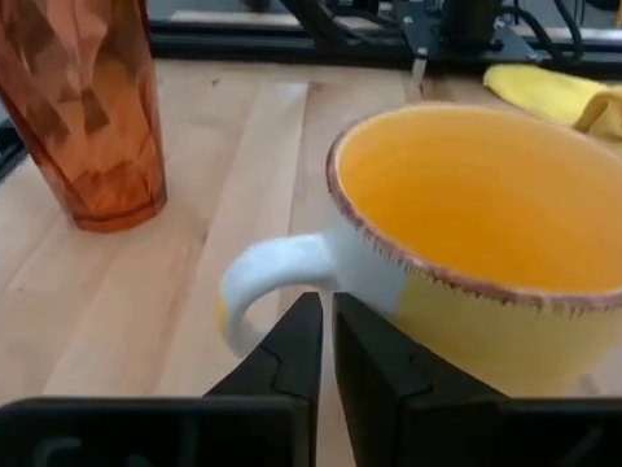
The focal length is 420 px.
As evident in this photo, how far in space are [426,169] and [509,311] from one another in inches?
2.74

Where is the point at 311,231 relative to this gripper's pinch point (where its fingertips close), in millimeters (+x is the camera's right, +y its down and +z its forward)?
(-6, -20, 135)

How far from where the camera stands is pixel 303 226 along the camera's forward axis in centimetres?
24.8

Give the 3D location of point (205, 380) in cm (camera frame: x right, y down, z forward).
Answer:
(-4.4, 6.1, 17.1)

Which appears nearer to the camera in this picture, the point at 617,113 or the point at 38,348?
the point at 38,348

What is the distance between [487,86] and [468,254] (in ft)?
1.050

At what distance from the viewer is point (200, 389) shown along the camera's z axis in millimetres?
168

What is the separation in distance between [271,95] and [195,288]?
23.2 centimetres

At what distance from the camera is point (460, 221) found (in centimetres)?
14.6

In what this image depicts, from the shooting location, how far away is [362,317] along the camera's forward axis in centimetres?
9.0

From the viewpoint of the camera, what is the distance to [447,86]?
415 mm

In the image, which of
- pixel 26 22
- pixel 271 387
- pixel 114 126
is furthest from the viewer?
pixel 114 126

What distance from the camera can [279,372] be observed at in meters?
0.064

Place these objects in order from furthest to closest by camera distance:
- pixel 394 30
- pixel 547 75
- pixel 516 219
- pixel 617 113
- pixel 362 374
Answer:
pixel 394 30 > pixel 547 75 > pixel 617 113 > pixel 516 219 > pixel 362 374

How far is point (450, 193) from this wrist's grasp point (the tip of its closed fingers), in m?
0.061

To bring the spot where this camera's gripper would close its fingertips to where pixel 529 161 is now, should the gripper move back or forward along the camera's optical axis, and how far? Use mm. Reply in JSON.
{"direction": "forward", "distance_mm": 19}

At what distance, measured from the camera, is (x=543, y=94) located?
1.244 ft

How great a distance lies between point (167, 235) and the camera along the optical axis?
0.236 metres

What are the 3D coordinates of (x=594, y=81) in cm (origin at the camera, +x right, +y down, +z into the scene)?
(28.6, -15.4, 43.6)

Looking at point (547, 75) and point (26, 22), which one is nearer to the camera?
point (26, 22)

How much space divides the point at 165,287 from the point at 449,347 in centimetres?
15.7

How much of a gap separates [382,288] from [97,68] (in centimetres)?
17.2

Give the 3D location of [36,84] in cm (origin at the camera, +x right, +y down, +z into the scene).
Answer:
(-12.1, -6.5, 17.9)

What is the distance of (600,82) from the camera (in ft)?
1.429

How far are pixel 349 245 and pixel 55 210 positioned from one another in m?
0.225

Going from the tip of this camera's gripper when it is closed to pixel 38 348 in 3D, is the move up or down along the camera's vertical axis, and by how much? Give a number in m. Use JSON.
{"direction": "down", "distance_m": 0.031}

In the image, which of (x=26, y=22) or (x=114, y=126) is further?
(x=114, y=126)
